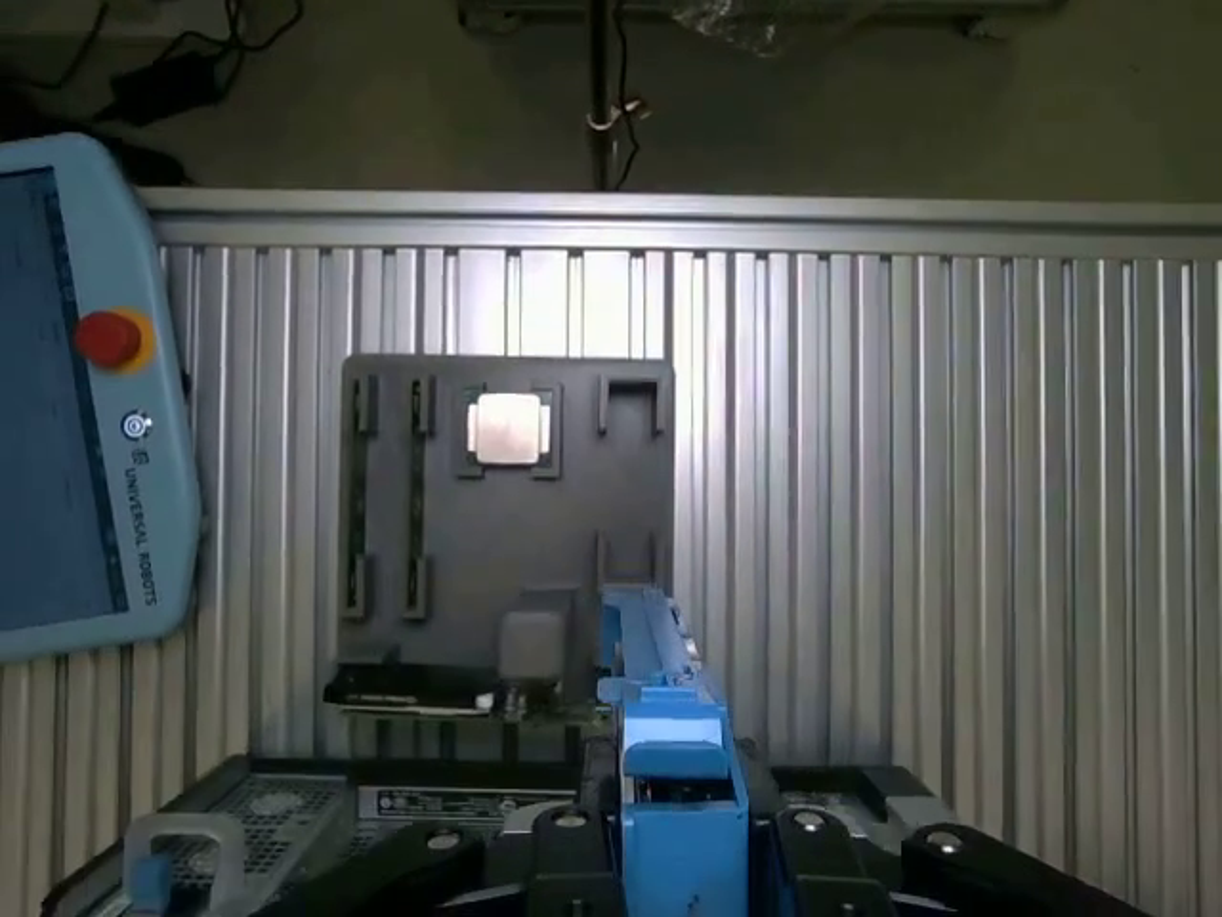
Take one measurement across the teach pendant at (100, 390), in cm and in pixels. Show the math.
Real size ≈ 29.0 cm
Endpoints: (100, 144), (100, 646)
Size in the image = 646 − 144 = 502 px
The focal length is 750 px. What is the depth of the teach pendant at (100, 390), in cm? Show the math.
Depth = focal length × real size ÷ size in the image = 750 × 29.0 ÷ 502 = 43.3 cm
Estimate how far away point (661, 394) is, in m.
0.437
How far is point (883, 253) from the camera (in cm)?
48.2
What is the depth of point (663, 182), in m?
1.306
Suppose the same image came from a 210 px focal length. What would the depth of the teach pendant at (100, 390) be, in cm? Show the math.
Depth = focal length × real size ÷ size in the image = 210 × 29.0 ÷ 502 = 12.1 cm
